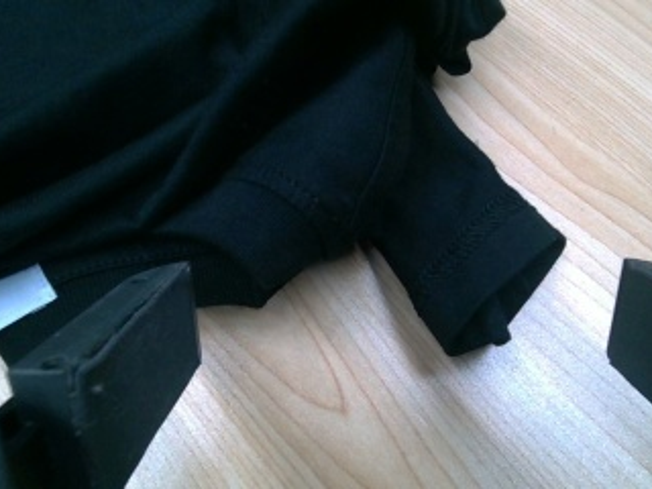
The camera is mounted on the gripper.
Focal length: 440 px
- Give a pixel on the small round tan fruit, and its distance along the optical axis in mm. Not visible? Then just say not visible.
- not visible
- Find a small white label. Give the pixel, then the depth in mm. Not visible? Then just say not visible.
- (x=3, y=300), 120 millimeters
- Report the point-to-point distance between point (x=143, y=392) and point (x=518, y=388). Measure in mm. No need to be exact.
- It's about 107 millimeters.
